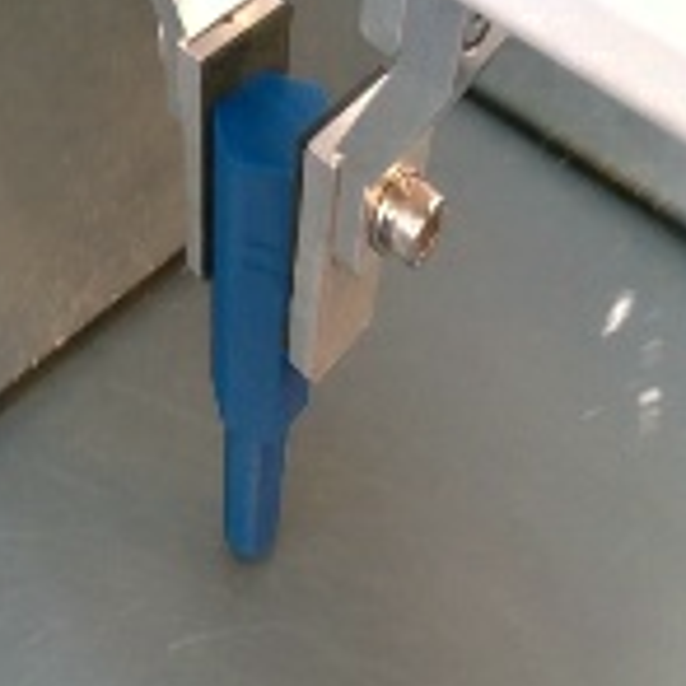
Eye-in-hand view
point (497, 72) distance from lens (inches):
12.5
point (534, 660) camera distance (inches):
7.6
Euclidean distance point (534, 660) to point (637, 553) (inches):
1.6
